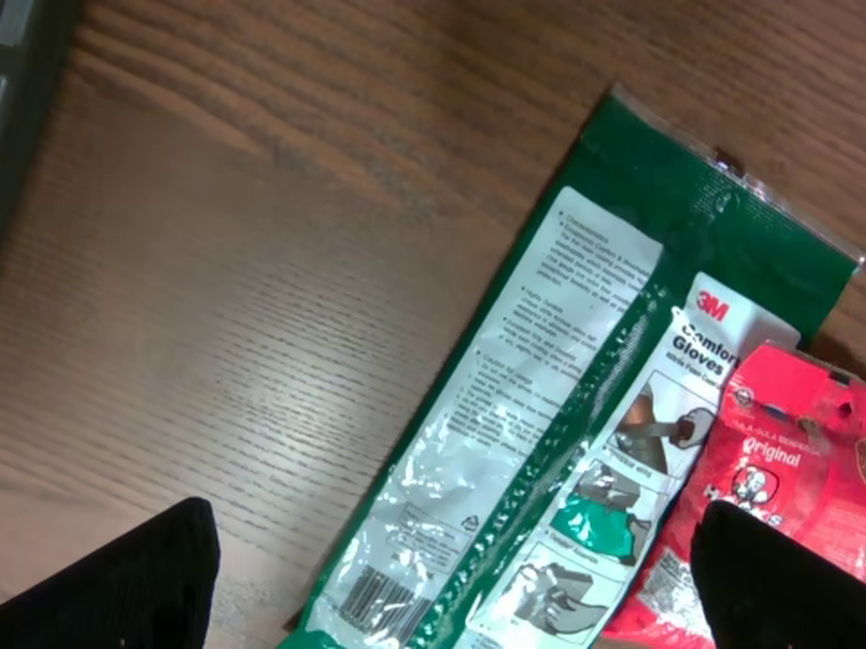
In the pointing direction, the distance still to close between the jaws and the packet seen at (661,273) is 16 cm.
The gap from the gripper tips to the red snack bag seen at (821,457) is around 22 cm.
The TCP must translate sideways to align with the packet seen at (661,273), by 9 cm to the right.
